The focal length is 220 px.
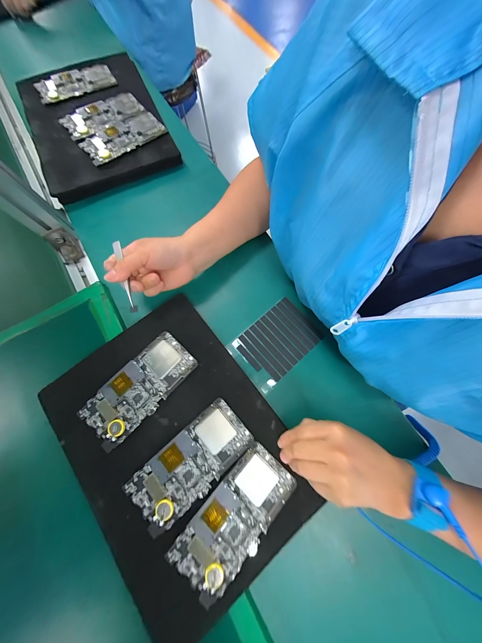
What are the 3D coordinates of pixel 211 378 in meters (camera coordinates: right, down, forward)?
(-0.041, 0.080, 0.306)

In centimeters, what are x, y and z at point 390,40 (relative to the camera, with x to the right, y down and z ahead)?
(8.3, -15.6, 12.0)

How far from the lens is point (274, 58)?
157.1cm

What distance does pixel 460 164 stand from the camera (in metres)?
0.115

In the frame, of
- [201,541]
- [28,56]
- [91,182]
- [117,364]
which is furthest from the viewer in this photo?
[28,56]

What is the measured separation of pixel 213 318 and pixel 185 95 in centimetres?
105.9

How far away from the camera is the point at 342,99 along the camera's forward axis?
159 millimetres

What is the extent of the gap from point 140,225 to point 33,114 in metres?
0.282

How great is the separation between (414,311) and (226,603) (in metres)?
0.348

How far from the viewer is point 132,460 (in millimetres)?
276

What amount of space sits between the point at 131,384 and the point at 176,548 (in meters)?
0.193

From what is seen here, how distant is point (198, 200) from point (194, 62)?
0.809m

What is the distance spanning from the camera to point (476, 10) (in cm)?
10.3

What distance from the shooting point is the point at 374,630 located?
539mm

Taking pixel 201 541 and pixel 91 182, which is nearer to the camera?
pixel 201 541

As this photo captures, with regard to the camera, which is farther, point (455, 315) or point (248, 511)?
point (248, 511)

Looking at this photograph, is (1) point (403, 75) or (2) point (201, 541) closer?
(1) point (403, 75)

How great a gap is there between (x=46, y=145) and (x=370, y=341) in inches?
24.58

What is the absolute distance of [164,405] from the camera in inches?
11.55

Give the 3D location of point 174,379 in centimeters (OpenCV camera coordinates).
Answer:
(-9.2, 8.1, 30.1)

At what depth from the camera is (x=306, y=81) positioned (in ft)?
0.574

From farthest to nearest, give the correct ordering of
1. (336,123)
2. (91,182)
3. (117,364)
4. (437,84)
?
(91,182) → (117,364) → (336,123) → (437,84)

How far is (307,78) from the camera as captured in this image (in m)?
0.174
